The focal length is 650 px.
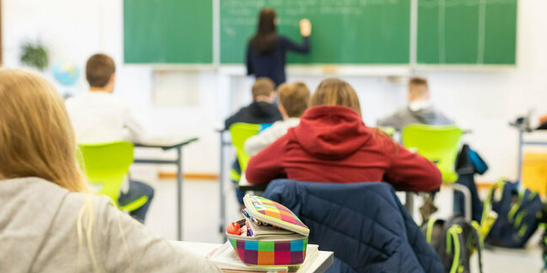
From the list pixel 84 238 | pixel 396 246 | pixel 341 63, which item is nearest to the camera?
pixel 84 238

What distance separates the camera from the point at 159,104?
6983mm

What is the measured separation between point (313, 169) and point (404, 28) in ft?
13.6

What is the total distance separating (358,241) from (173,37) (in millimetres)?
4959

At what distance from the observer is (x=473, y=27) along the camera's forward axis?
6030 mm

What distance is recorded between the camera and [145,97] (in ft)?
23.0

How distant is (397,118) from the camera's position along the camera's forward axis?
474 centimetres

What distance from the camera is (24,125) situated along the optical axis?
3.41 ft

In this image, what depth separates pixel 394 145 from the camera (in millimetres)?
2387

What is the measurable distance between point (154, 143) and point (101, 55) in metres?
0.58

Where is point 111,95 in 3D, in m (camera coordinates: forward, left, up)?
(3.55, 0.88, 0.23)

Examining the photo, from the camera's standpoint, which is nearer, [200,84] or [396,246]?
[396,246]

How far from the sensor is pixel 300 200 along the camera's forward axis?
2073 mm

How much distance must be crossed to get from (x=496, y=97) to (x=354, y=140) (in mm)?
4403

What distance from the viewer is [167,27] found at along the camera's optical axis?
667cm

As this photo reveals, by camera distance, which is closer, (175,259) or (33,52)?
(175,259)

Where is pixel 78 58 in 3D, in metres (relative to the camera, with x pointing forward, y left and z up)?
(7.06, 2.12, 0.84)

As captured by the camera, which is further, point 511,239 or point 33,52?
point 33,52

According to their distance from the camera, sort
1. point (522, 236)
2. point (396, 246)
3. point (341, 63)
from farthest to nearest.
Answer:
point (341, 63) → point (522, 236) → point (396, 246)

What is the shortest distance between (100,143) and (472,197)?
2604 millimetres

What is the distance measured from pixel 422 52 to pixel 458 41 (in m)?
0.34

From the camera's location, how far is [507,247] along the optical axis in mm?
4225

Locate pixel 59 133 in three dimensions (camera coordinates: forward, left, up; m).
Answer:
(1.07, 0.35, 0.00)
